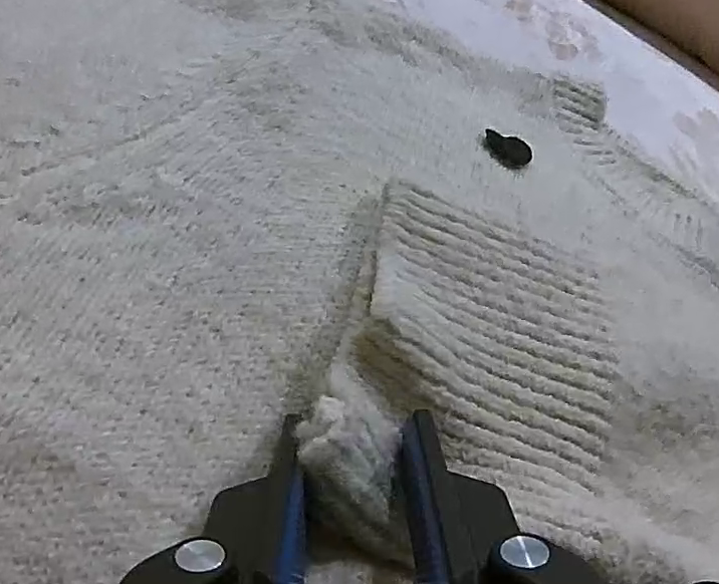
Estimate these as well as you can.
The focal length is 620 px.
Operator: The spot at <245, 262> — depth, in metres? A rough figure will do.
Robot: about 0.13 m
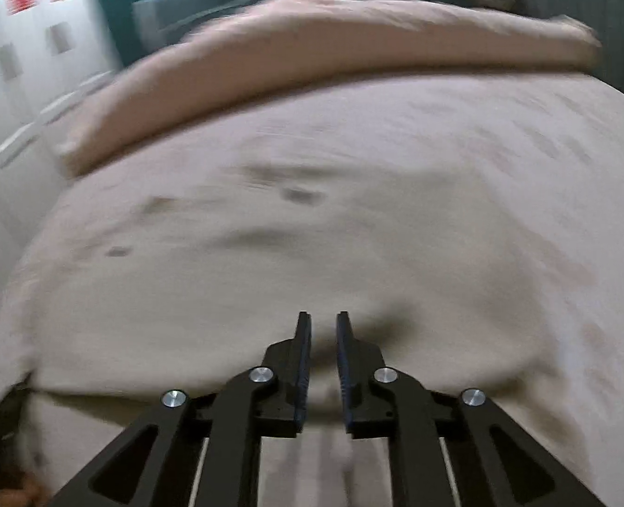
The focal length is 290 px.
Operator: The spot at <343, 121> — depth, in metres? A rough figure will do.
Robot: about 0.36 m
